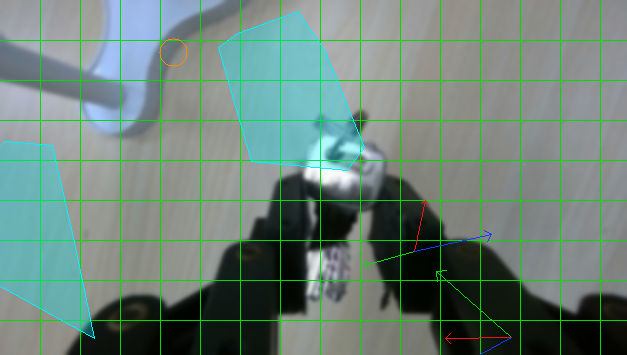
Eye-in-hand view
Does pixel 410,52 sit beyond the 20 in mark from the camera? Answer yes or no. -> No.
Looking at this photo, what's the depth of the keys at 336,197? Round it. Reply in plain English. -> Looks like 4 in.
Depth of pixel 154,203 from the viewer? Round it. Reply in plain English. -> It's roughly 9 in from the lens.
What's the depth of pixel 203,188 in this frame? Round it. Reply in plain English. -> I'd say 9 in.
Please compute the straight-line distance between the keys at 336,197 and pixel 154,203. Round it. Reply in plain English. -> Around 8 in, point to point.
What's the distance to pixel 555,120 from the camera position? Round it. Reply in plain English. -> Around 8 in.
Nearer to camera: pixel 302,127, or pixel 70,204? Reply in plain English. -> Pixel 302,127, I think.
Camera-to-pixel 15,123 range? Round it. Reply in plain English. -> 10 in from the camera.
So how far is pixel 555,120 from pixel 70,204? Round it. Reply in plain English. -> 14 in
